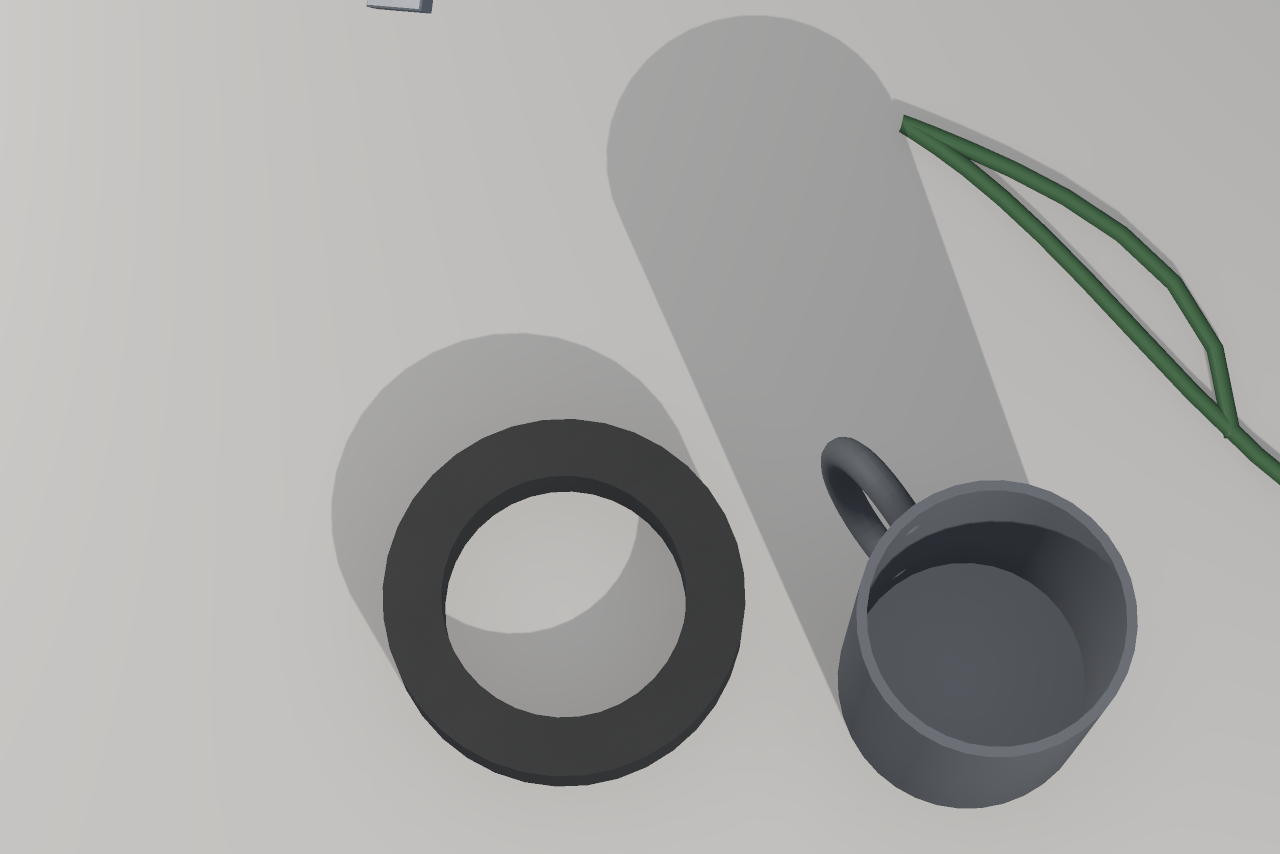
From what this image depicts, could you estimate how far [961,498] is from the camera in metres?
1.112

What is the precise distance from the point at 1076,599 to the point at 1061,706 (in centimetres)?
4.3

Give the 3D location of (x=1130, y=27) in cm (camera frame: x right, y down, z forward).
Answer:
(16.0, -13.0, 125.8)

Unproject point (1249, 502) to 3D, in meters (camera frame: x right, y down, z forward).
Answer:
(0.193, 0.024, 1.222)

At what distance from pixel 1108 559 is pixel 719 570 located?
0.141m

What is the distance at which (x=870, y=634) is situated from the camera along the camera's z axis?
1.209m

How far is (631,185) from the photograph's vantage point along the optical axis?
1246 millimetres

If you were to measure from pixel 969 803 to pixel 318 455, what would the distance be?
0.234m

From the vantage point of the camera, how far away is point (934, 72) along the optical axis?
125.4cm

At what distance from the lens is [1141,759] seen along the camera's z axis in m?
1.204

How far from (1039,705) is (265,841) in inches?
9.65

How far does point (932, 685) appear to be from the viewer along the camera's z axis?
3.954ft

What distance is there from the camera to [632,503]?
3.970ft

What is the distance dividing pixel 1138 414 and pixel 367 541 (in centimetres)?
24.9

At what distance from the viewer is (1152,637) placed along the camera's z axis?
121.3cm

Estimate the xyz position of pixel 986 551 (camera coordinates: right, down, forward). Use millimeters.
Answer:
(107, 39, 1193)

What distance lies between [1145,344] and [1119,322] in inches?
0.43

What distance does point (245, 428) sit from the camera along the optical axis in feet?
4.031
